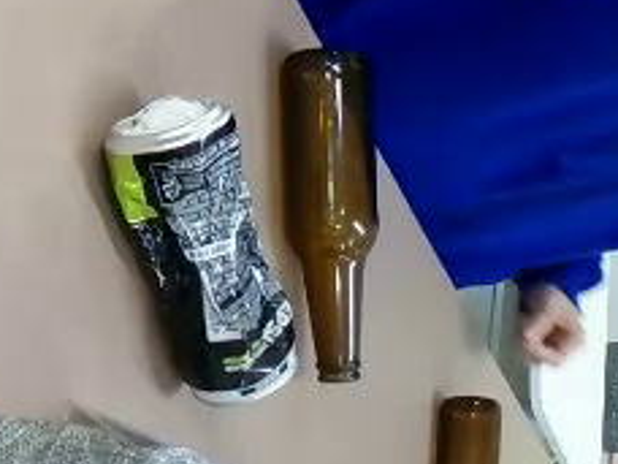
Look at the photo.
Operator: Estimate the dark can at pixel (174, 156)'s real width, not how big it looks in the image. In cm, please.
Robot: Roughly 5.3 cm.
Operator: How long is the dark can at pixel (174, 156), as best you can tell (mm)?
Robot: Roughly 139 mm.
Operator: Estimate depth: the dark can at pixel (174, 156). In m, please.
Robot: Roughly 0.380 m.
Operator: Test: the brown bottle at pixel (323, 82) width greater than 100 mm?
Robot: No.
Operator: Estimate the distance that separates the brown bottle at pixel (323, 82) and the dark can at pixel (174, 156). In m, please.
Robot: Roughly 0.179 m.
